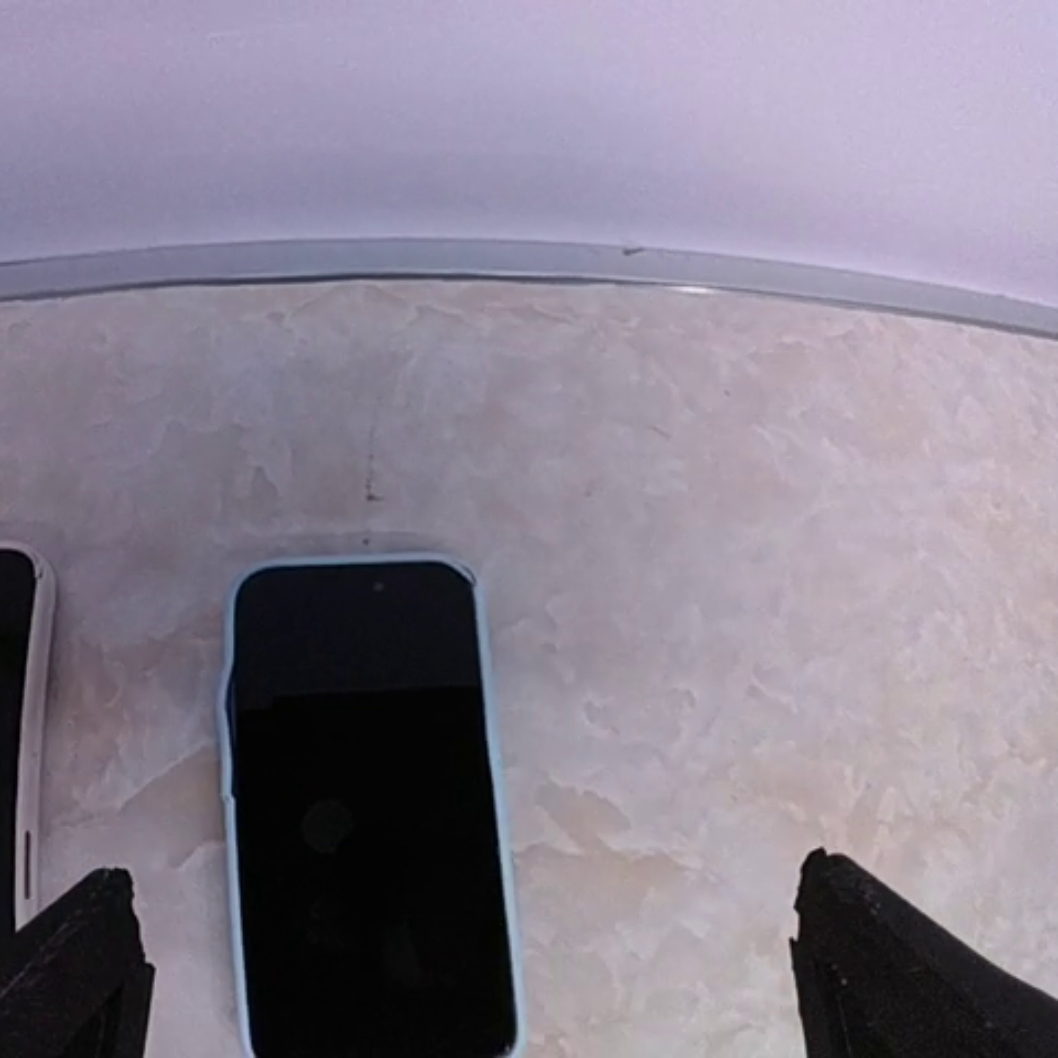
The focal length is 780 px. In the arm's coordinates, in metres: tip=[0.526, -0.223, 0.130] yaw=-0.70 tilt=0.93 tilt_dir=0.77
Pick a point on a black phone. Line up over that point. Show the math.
Black phone: at (375, 946)
Spot straight below the gripper: (418, 907)
Error right in the image: about -0.011 m
Error up in the image: about -0.010 m
Image right, in the arm's axes = (cos(yaw), sin(yaw)) = (cos(-0.70), sin(-0.70)) = (0.765, -0.644)
Image up, in the arm's axes = (-sin(yaw), cos(yaw)) = (0.644, 0.765)
Move = error right * image right + error up * image up = -0.011 * (0.765, -0.644) + (-0.010) * (0.644, 0.765) = (-0.015, -0.001) m
Target = tip + move = (0.526, -0.223) + (-0.015, -0.001) = (0.511, -0.224) m
Length of the move = sqrt((-0.015)^2 + (-0.001)^2) = 0.015 m
Lined up before the move (within 0.02 m)? 0.015 < 0.02, so yes
